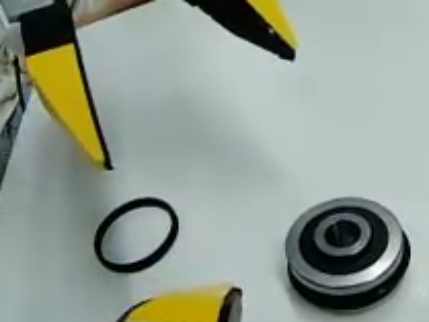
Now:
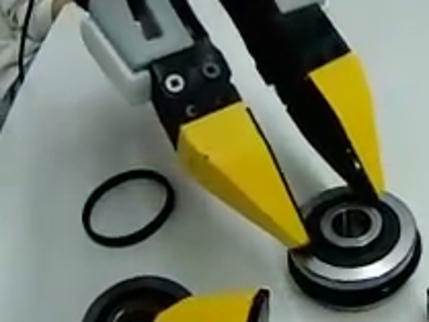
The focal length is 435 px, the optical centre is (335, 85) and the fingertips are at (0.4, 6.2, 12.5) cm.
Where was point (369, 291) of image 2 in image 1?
[362, 295]
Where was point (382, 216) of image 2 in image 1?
[371, 224]
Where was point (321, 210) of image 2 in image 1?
[314, 222]
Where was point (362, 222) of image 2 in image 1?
[352, 231]
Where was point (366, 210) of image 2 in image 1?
[355, 220]
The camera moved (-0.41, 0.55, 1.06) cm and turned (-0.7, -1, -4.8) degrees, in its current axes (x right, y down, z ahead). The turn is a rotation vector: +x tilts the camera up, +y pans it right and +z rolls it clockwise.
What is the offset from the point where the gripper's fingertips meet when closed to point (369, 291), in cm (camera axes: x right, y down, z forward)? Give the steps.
Match in image 1: (362, 295)
Lens distortion: too large to triangulate
Depth ≈ 11.8 cm
Right of the camera ≈ 1.0 cm
Down from the camera ≈ 6.1 cm
From the fingertips = (right, down, depth) − fingertips = (1.0, 6.1, 11.8) − (0.4, 6.2, 12.5) = (0.6, -0.1, -0.7) cm
Would the fingertips close on that exact spot? yes
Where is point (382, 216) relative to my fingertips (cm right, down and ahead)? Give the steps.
Match in image 1: (371, 224)
Lens distortion: small
Without the rotation = (371, 224) rotated by (0.7, 1, 4.8) degrees = (367, 221)
Shift in x = 367 − 382 = -15 px
Pixels from centre = 367 − 335 = 32 px
Depth = (focal length × move right − pixels from centre × move ahead) / shift = (435 × (-0.41) − 32 × 1.06) / (-15) = (-178.35 − 33.92) / (-15) = -212.27 / (-15) = 14.2 cm
Right of the camera ≈ 1.6 cm
Down from the camera ≈ 4.4 cm
From the fingertips = (right, down, depth) − fingertips = (1.6, 4.4, 14.2) − (0.4, 6.2, 12.5) = (1.2, -1.8, 1.7) cm
Would the fingertips close on that exact spot? no
